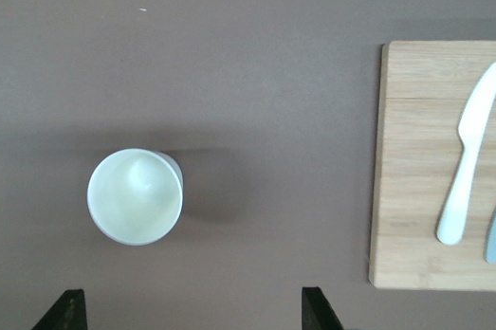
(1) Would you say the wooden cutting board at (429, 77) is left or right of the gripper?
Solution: right
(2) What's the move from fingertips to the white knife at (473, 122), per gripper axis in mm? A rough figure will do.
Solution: 249 mm right, then 74 mm up, then 179 mm forward
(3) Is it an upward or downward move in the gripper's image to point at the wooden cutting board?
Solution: up
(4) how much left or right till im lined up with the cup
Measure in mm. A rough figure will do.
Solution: 68 mm left
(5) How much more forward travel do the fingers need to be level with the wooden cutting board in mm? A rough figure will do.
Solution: 183 mm
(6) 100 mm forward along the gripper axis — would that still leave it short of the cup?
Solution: yes
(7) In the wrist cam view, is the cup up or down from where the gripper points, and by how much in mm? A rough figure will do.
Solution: 9 mm up
